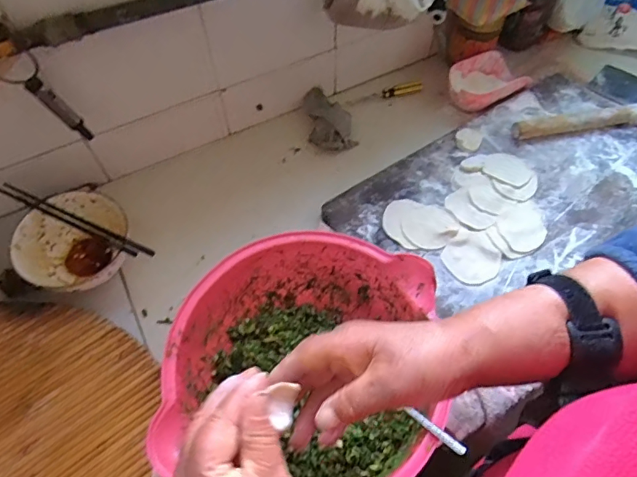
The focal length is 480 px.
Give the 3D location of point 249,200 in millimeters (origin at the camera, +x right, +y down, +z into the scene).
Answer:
(-103, -58, 714)

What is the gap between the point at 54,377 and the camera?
1.787 feet

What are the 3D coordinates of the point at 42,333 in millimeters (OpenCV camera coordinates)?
(-330, 114, 569)

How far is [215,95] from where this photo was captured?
0.694 metres

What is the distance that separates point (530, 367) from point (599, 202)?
1.550ft

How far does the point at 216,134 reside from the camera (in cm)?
76.0

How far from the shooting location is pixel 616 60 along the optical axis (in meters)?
0.909

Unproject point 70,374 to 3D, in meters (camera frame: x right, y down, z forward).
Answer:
(-0.285, 0.157, 0.546)

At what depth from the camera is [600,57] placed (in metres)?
0.918

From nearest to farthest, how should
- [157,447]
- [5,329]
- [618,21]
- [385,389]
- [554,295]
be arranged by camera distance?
[385,389] < [554,295] < [157,447] < [5,329] < [618,21]

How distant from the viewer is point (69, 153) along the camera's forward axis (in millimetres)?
639

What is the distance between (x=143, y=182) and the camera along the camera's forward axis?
0.726 metres

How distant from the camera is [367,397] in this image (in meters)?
0.299

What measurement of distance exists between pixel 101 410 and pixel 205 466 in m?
0.323

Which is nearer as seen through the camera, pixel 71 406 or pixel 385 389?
pixel 385 389

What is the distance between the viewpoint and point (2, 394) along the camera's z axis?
0.533 metres

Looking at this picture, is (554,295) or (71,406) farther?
(71,406)

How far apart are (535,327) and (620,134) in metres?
0.603

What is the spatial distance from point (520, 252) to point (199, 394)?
44.2 centimetres

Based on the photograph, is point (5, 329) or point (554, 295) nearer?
point (554, 295)

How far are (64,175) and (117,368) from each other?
287 mm

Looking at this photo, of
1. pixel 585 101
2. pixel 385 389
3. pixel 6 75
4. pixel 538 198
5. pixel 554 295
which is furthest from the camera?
pixel 585 101

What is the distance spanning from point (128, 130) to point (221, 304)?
295 millimetres
